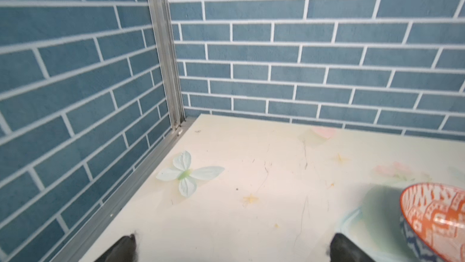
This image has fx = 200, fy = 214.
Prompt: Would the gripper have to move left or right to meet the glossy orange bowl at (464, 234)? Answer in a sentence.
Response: Relative to the gripper, the glossy orange bowl is on the right.

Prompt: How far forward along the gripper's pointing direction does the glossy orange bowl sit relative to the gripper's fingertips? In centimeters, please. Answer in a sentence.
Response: To be level with the glossy orange bowl, the gripper must still advance 9.5 centimetres.

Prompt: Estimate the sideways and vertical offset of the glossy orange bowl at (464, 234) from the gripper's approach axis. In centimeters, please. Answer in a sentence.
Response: The gripper should go 27.9 centimetres to the right and 13.1 centimetres down.

